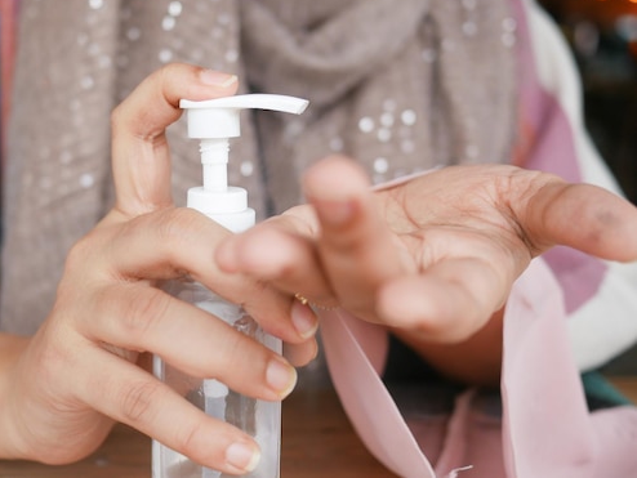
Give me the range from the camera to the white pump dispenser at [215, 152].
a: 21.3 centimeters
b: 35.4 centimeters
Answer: b
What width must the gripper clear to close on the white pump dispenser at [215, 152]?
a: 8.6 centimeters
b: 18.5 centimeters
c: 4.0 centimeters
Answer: c
